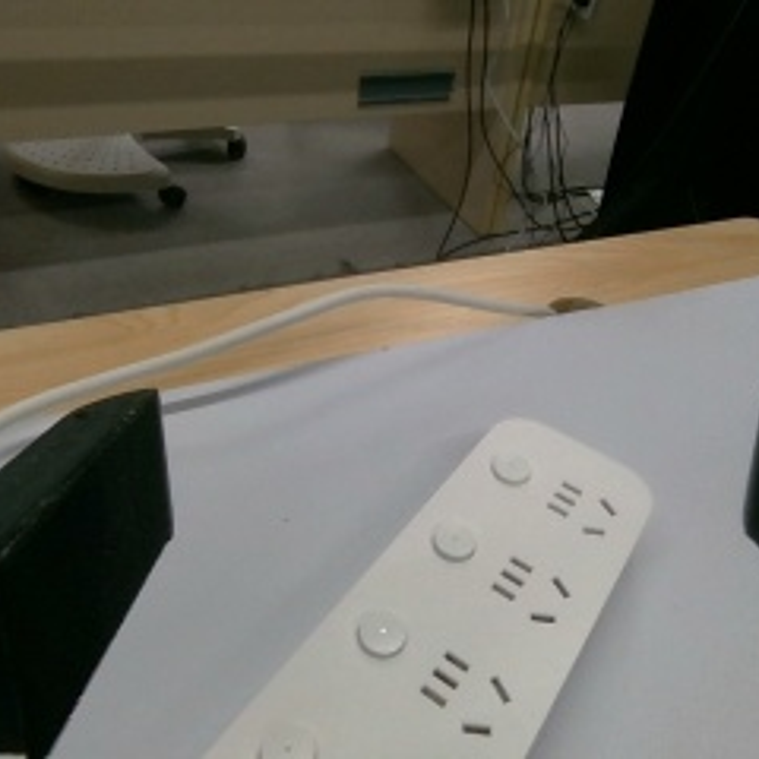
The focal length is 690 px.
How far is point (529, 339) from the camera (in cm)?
37.1
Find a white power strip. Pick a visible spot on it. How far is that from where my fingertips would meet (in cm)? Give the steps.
Where the fingertips would meet: at (441, 425), depth: about 11.4 cm
White power strip: at (425, 672), depth: about 19.5 cm
Ahead = object depth - fingertip depth = 19.5 - 11.4 = 8.1 cm
Right of the fingertips: about 0.2 cm
Down from the fingertips: about 7.6 cm
Distance = sqrt(ahead^2 + right^2 + down^2) = sqrt(8.1^2 + 0.2^2 + 7.6^2) = 11.1 cm
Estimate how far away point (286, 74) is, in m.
1.286
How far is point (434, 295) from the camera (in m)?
0.359
